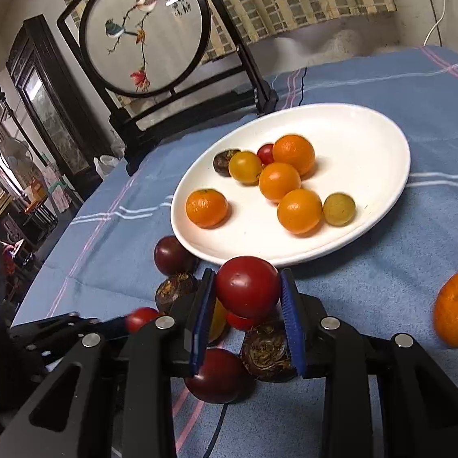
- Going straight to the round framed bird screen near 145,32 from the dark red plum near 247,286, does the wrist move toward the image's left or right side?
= left
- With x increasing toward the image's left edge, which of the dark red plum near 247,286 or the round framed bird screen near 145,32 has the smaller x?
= the dark red plum
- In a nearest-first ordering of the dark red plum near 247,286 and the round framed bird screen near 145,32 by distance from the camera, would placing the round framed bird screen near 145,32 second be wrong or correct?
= correct
